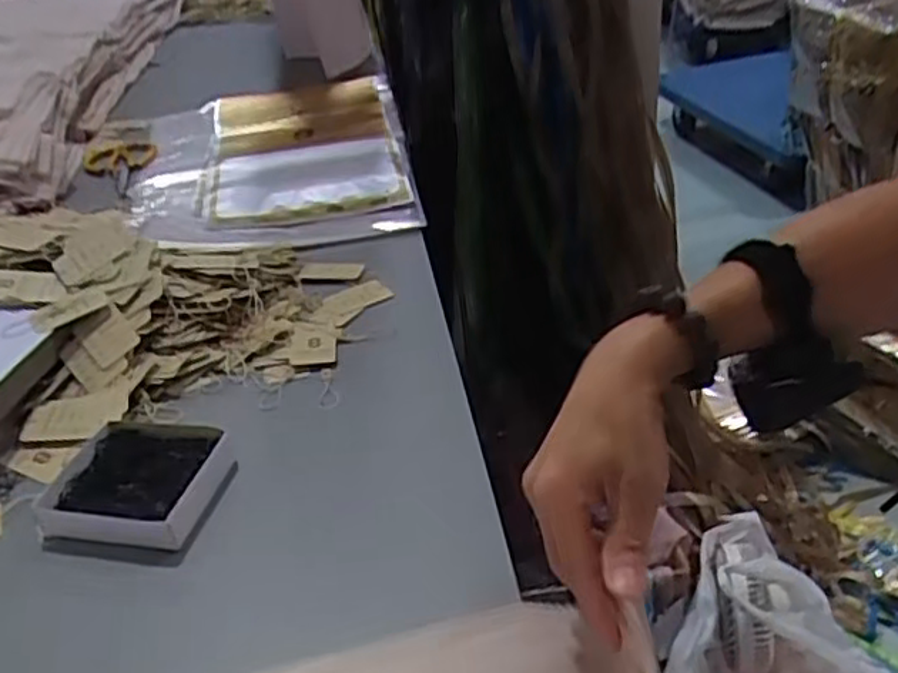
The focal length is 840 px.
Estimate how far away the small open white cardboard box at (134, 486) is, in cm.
60.9
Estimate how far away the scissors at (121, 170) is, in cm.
116.5
